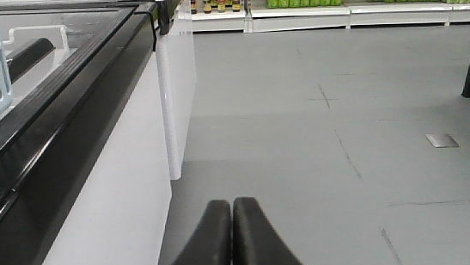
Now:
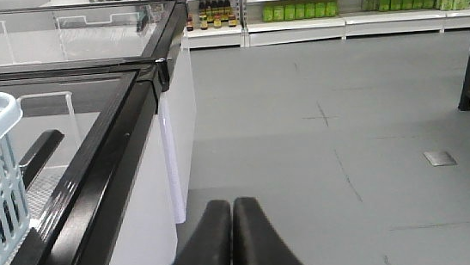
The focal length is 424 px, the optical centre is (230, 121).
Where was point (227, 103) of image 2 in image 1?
[227, 83]
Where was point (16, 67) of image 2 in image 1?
[11, 2]
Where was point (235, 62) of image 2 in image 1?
[238, 46]
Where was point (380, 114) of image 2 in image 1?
[382, 98]
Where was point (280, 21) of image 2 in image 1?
[284, 8]
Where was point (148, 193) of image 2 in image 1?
[142, 127]
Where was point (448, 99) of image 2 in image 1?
[451, 86]
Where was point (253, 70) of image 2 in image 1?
[255, 54]
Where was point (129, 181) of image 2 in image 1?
[121, 94]
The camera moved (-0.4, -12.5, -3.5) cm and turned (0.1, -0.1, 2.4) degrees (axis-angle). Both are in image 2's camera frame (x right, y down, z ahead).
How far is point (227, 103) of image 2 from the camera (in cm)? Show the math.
In image 1: (227, 83)
Lens distortion: small
Without the rotation = (227, 83) rotated by (-0.1, 0.1, -2.4) degrees = (226, 84)
Shift in y = 84 − 103 = -19 px
Pixels from centre = 84 − 121 = -37 px
Depth = (focal length × move down − pixels from centre × move ahead) ÷ shift = (424 × (-12.5) − (-37) × (-3.5)) ÷ (-19) = (-5300 − 129.5) ÷ (-19) = -5429.5 ÷ (-19) = 285.8 cm
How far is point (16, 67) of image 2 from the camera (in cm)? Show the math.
In image 1: (11, 2)
Lens distortion: small
Without the rotation = (11, 2) rotated by (-0.1, 0.1, -2.4) degrees = (7, 12)
Shift in y = 12 − 67 = -55 px
Pixels from centre = 12 − 121 = -109 px
Depth = (focal length × move down − pixels from centre × move ahead) ÷ shift = (424 × (-12.5) − (-109) × (-3.5)) ÷ (-55) = (-5300 − 381.5) ÷ (-55) = -5681.5 ÷ (-55) = 103.3 cm
